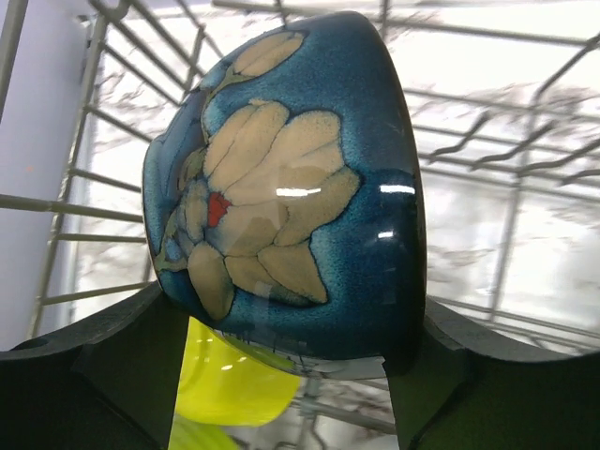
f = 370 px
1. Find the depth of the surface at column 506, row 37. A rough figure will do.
About 30 centimetres
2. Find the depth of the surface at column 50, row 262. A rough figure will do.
About 16 centimetres
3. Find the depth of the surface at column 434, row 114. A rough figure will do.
About 30 centimetres
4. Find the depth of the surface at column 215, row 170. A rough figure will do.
About 9 centimetres
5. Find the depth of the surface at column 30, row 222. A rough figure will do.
About 34 centimetres
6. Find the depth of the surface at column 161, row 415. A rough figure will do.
About 11 centimetres
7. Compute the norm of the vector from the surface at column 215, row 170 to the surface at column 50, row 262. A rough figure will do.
About 12 centimetres
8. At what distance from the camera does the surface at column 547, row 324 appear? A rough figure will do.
About 27 centimetres
